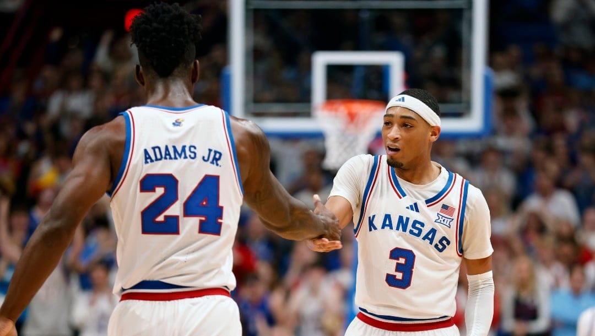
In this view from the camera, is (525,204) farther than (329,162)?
Yes

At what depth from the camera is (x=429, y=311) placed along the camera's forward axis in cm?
1023

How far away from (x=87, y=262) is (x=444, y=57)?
6.09 meters

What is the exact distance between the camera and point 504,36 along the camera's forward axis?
30266mm

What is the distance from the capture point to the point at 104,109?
1067 inches

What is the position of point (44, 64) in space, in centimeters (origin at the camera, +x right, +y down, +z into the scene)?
(-459, -188, 3027)

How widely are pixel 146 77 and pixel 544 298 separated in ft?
44.0

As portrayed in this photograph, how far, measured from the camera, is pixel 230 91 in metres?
19.2

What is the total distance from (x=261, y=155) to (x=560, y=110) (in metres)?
18.9

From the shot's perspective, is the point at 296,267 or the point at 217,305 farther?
the point at 296,267

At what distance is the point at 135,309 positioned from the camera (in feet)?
27.6

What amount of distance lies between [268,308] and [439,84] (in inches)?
157

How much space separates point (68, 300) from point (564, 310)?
6.73 m

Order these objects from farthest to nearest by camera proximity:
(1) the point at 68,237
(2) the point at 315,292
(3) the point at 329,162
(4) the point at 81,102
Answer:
(4) the point at 81,102 → (2) the point at 315,292 → (3) the point at 329,162 → (1) the point at 68,237

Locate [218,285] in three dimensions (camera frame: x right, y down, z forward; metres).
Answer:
(-0.41, 0.61, 8.66)

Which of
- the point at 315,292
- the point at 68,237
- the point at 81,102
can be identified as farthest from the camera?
the point at 81,102

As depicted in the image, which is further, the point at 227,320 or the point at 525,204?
the point at 525,204

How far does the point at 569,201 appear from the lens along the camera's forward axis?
2487 centimetres

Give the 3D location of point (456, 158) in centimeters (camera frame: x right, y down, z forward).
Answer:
(243, -15, 2553)

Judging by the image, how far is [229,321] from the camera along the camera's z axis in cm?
858

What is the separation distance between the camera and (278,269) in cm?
2356

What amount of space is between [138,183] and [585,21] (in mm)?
23228

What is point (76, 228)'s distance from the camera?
27.0 feet
